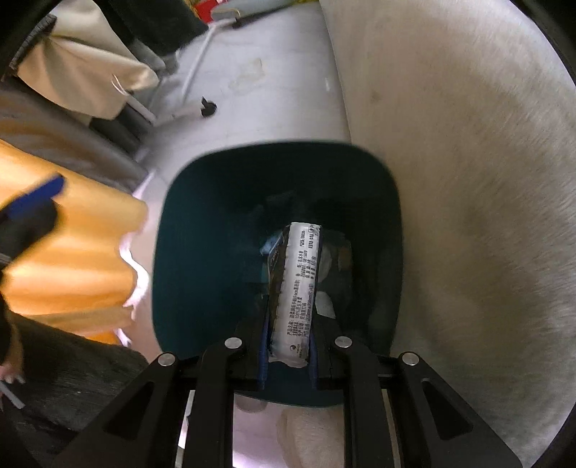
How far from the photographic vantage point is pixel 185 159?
0.549 meters

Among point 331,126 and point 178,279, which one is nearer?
point 178,279

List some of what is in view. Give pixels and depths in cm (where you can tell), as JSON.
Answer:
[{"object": "teal trash bin", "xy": [187, 252], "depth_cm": 23.3}, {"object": "orange cloth", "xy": [72, 259]}, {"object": "dark packet", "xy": [295, 288], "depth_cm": 9.8}, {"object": "pale grey bed", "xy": [468, 162], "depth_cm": 6.3}]

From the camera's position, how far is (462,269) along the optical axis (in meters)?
0.071

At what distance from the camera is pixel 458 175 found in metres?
0.072

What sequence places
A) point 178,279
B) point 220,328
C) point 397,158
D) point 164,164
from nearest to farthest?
point 397,158, point 178,279, point 220,328, point 164,164

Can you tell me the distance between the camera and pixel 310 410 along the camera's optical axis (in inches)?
5.98

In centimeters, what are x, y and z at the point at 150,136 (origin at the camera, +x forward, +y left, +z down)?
(60.3, 48.2, -37.1)

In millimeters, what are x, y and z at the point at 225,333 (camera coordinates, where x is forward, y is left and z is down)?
(285, 88, 128)

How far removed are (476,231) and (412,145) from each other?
0.074 meters

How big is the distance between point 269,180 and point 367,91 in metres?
0.149

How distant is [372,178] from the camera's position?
0.561 feet

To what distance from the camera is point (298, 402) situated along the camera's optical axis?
5.67 inches

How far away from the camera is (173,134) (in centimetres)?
58.0

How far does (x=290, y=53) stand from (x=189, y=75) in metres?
0.386

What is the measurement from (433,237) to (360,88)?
0.688 feet

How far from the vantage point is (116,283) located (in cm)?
47.6

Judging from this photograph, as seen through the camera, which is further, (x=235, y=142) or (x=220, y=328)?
(x=235, y=142)
